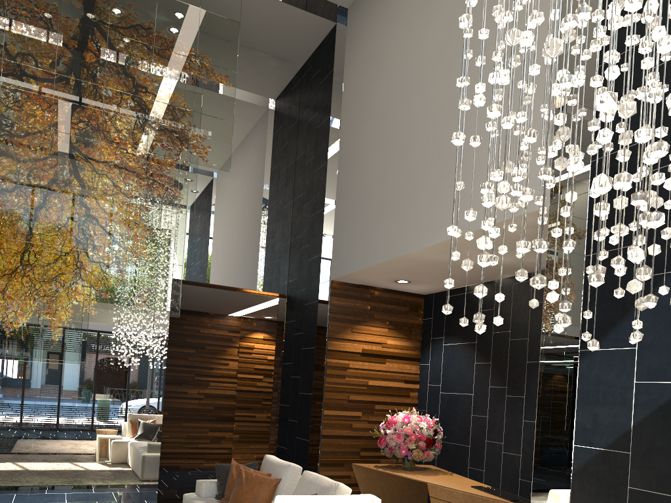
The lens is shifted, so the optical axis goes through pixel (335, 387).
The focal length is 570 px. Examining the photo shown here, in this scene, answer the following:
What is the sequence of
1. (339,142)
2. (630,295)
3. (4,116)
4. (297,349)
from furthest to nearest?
(297,349), (339,142), (4,116), (630,295)

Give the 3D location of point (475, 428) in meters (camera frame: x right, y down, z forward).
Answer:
(1.49, 0.44, 6.03)

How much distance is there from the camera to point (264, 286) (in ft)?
24.8

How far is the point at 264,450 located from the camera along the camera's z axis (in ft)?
35.1

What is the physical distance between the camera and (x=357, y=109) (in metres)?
6.13

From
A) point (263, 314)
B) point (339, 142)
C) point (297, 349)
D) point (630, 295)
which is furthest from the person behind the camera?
point (263, 314)

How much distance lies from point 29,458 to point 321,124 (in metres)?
5.25

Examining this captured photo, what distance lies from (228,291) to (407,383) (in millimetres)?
2792

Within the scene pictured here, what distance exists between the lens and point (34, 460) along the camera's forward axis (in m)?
6.39

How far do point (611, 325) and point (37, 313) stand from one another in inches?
200

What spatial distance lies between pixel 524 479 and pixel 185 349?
6.60 meters

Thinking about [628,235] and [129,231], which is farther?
[129,231]

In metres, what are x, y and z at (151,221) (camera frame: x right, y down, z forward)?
(-1.96, -1.77, 6.01)

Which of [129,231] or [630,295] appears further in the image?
[129,231]

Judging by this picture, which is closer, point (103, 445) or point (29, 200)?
point (29, 200)

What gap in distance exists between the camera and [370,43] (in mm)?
5949

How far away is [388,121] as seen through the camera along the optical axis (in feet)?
18.0

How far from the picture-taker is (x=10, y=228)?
5.44m

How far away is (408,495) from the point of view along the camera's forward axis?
6527 mm

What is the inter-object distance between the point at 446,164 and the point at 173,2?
150 inches

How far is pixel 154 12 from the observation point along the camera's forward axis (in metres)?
5.98

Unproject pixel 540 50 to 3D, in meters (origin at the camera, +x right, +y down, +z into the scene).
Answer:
(1.36, -2.24, 3.75)

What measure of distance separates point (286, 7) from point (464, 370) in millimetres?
4682
